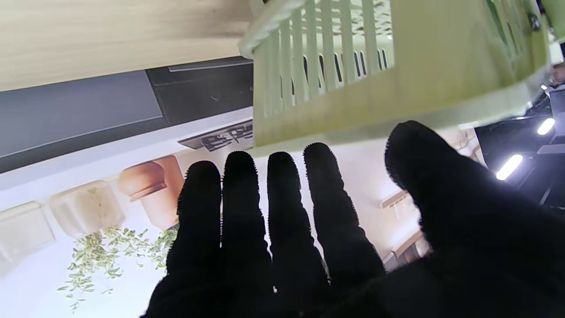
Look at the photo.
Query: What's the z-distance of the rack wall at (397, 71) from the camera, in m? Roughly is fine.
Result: I'd estimate 0.15 m.
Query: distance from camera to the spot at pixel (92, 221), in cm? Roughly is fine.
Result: 39 cm or so.
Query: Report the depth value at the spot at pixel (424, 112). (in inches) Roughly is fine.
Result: About 5 in.
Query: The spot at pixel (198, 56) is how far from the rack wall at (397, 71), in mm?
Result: The distance is about 381 mm.
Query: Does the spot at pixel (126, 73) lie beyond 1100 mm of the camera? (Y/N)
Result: N
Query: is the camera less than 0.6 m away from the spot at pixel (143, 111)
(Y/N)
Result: Y
